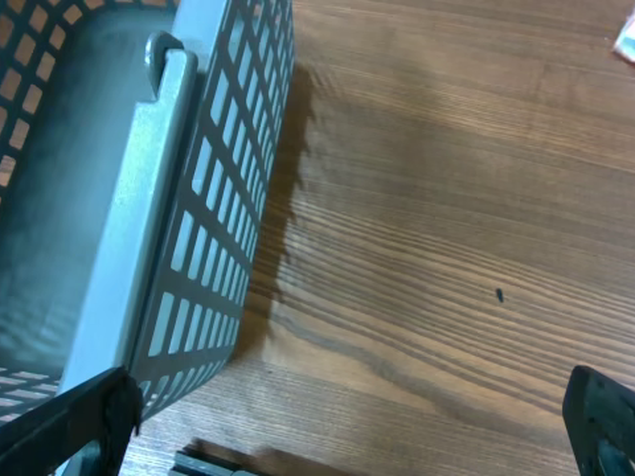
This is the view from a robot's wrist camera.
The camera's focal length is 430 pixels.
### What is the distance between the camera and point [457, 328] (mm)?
~375 mm

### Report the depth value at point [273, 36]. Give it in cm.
~29.6 cm

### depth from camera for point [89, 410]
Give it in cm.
~8.3 cm

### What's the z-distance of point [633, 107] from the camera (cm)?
~41.4 cm

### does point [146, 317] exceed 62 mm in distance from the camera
yes

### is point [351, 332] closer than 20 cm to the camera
no

